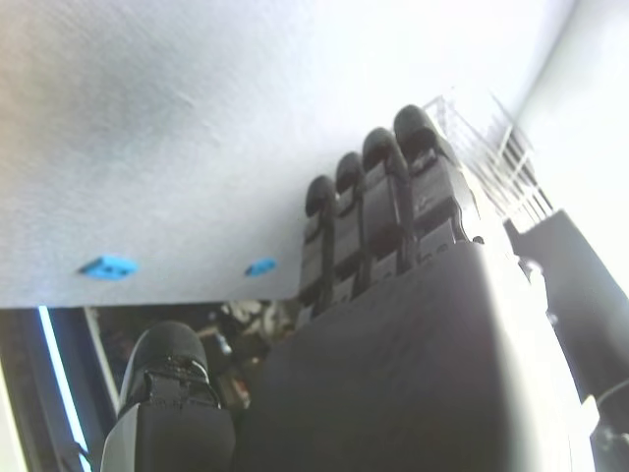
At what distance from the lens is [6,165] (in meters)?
0.17

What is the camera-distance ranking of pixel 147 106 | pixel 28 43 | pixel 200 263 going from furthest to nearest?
pixel 200 263
pixel 147 106
pixel 28 43

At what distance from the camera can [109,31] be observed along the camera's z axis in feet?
0.47

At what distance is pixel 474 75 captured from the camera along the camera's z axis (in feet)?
1.11

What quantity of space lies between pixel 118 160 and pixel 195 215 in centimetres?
10.8

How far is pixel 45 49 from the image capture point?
13.7cm

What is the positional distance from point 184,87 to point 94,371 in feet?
1.82

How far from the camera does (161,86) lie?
18.1 centimetres

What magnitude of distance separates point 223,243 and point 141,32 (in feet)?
0.89

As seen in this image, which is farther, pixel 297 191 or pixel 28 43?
pixel 297 191

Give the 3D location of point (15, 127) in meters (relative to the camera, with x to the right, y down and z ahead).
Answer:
(-0.163, -0.063, 0.159)

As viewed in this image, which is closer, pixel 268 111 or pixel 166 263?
pixel 268 111

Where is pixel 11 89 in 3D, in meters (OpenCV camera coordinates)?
(-0.150, -0.074, 0.144)

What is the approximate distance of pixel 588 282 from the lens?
575 mm

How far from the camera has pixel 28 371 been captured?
0.46 m

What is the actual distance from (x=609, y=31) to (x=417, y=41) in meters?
0.22

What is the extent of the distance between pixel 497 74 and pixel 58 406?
73.6 cm

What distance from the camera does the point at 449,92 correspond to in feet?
1.13

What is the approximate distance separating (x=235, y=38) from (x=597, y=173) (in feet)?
1.59

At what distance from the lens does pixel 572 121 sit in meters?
0.42

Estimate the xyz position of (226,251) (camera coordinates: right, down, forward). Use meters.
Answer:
(-0.145, 0.000, 0.428)

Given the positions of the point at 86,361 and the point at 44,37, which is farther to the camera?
the point at 86,361

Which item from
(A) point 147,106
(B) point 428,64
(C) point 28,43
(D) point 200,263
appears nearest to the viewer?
(C) point 28,43
